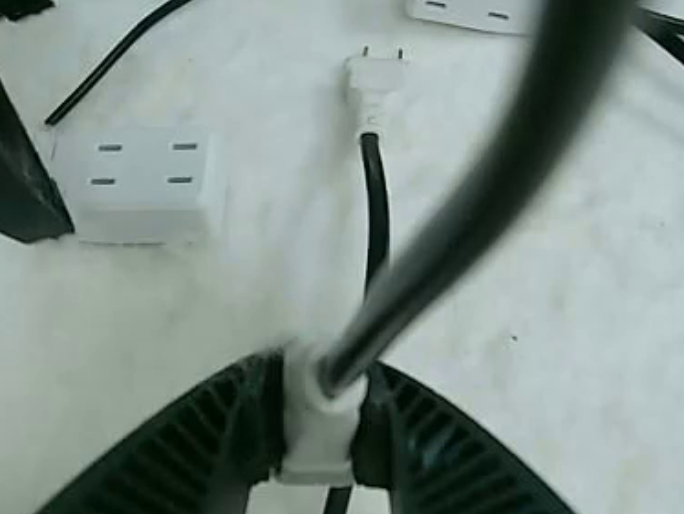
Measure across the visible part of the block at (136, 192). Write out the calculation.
Real span ≈ 3.3 cm
Opposite edges: (135, 126), (138, 243)
Span in pixels = √((138 - 135)² + (243 - 126)²) = 117 px
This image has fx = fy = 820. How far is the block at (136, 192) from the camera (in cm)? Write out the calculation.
Depth = focal length · real span / span in pixels = 820 · 3.3 / 117 = 23.1 cm
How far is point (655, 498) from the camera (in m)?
0.204
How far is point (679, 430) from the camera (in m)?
0.212
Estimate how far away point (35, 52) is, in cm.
26.9
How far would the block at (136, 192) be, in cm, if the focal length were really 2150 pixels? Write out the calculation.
Depth = focal length · real span / span in pixels = 2150 · 3.3 / 117 = 60.6 cm
